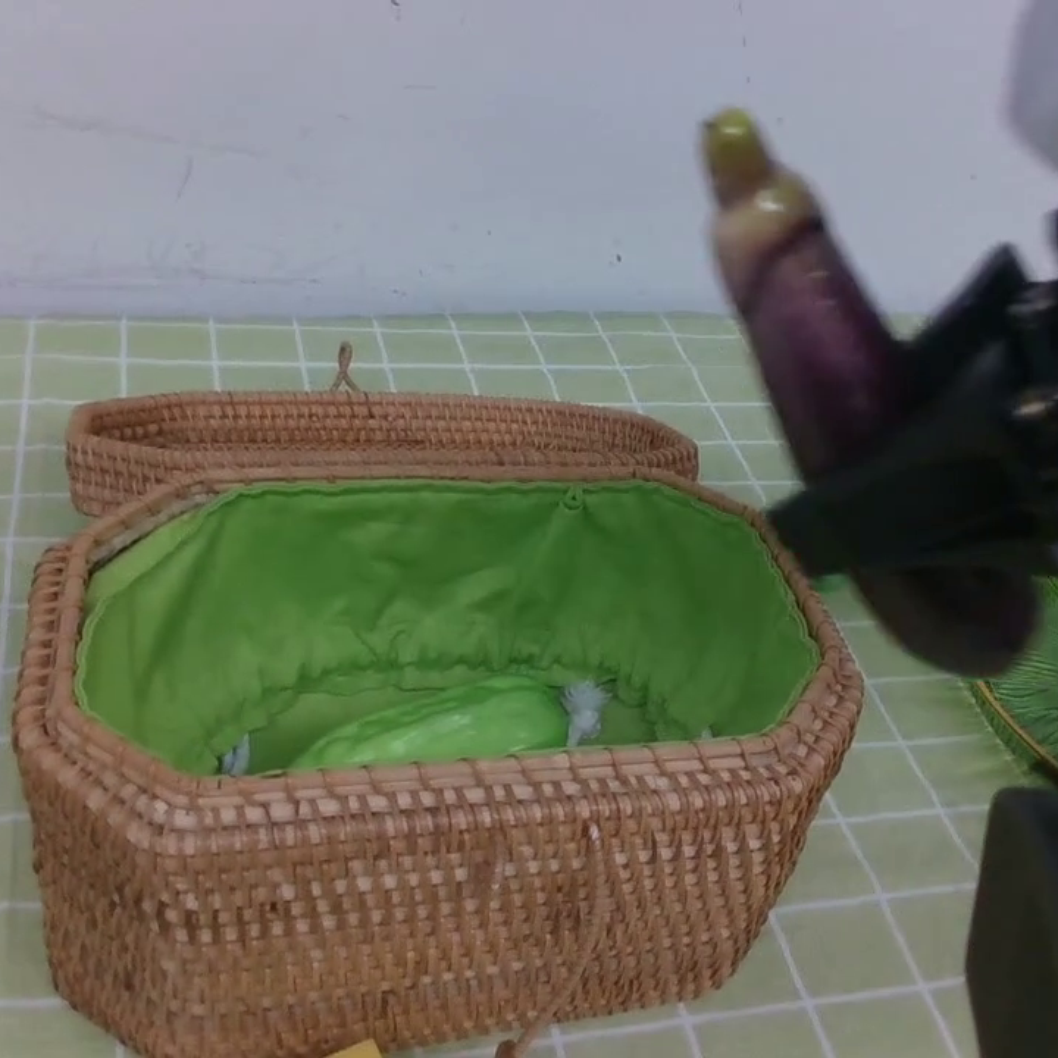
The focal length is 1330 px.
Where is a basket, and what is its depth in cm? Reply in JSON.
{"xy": [407, 905], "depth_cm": 39.5}
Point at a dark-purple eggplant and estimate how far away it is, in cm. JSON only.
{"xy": [955, 614], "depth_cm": 35.5}
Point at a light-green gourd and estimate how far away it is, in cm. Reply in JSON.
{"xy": [491, 717], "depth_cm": 51.4}
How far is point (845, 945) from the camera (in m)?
0.52
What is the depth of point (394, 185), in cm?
77.3
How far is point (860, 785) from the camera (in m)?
0.59
